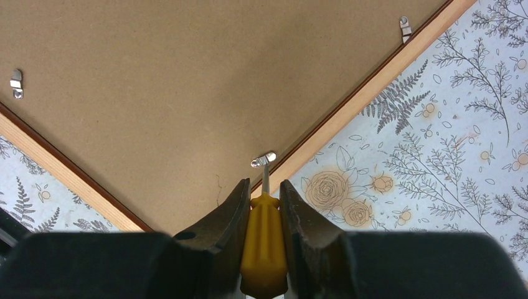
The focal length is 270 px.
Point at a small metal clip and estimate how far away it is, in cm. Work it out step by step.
Pixel: (15, 82)
Endpoints: (15, 69), (17, 98)
Size in the image = sqrt((17 - 15)^2 + (98 - 69)^2) = 29 px
Actual size ≈ 2.3 cm
Depth = focal length * actual size / size in the image = 270 * 2.3 / 29 = 21.4 cm
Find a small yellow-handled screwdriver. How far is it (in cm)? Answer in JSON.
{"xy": [264, 267], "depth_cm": 8.3}
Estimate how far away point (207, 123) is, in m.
0.23
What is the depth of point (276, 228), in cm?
10.3
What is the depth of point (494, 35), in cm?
24.2
